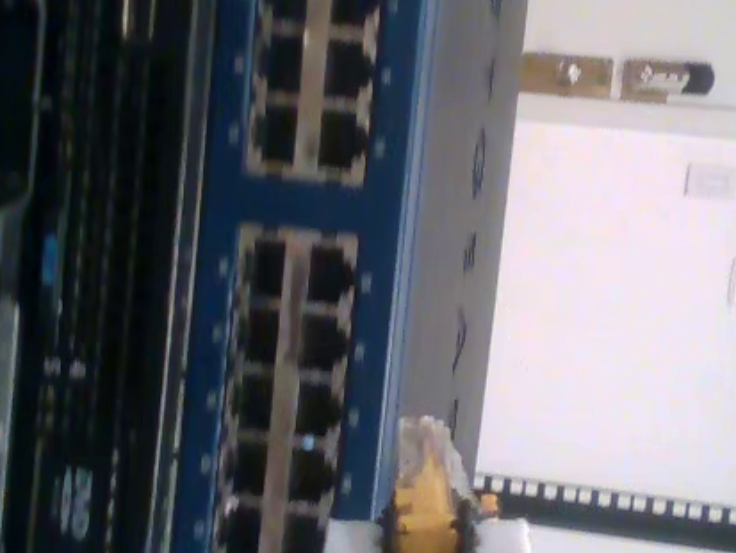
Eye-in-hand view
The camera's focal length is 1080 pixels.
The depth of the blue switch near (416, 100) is 9.1 in.
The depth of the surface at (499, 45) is 14.2 in.
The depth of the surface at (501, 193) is 16.8 in.
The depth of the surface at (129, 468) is 9.2 in.
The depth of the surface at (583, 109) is 150.1 in.
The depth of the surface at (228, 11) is 9.1 in.
